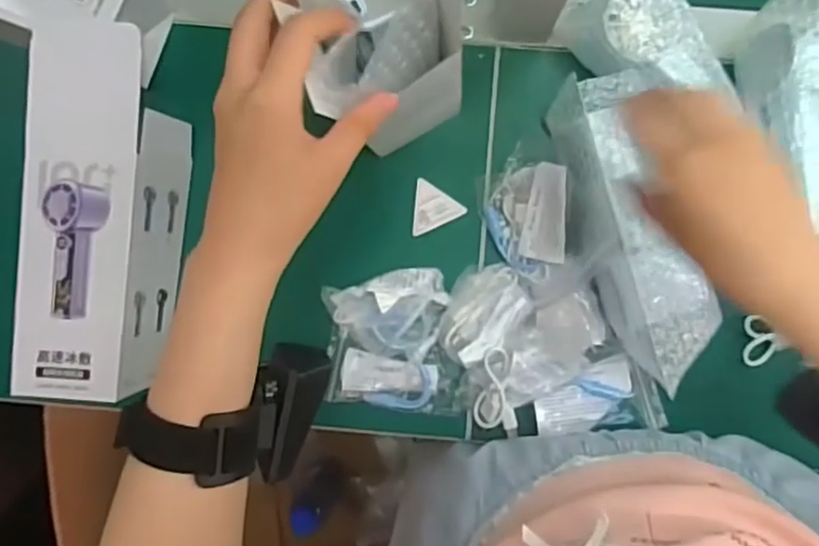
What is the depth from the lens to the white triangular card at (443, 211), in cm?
49.8
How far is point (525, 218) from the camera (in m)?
0.461
